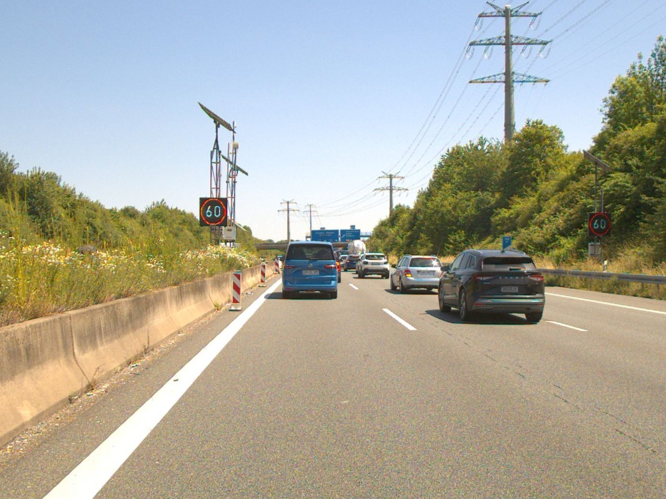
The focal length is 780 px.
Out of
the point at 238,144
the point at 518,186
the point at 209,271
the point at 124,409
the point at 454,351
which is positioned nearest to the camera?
the point at 124,409

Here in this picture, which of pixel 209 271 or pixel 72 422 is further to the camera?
pixel 209 271

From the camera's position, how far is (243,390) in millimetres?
8734

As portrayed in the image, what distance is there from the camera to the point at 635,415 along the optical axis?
24.4 feet

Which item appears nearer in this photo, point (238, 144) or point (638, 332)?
point (638, 332)

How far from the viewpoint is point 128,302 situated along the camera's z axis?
11219mm

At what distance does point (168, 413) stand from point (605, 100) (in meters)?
54.5

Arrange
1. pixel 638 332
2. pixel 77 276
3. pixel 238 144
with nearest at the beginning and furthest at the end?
pixel 77 276 → pixel 638 332 → pixel 238 144

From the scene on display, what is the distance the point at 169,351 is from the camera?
12037mm

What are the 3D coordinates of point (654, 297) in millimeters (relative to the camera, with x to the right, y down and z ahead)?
(11418, 1624, 27604)

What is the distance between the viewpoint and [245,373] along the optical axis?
989 centimetres

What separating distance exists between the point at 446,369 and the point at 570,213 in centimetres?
4322

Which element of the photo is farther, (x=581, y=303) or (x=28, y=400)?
(x=581, y=303)

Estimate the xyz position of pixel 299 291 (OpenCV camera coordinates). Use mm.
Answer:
(-1148, 1378, 26564)

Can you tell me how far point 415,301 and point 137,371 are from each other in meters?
16.3

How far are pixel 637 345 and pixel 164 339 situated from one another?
7878 millimetres

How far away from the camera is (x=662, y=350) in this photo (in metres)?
12.5

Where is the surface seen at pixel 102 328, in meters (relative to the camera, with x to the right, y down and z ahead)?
(-2.88, 0.94, 9.64)

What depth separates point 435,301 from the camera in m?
25.2

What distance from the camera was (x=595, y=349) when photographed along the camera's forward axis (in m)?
12.7

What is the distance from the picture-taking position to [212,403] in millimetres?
7957

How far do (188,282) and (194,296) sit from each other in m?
0.36

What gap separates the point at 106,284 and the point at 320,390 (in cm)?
344
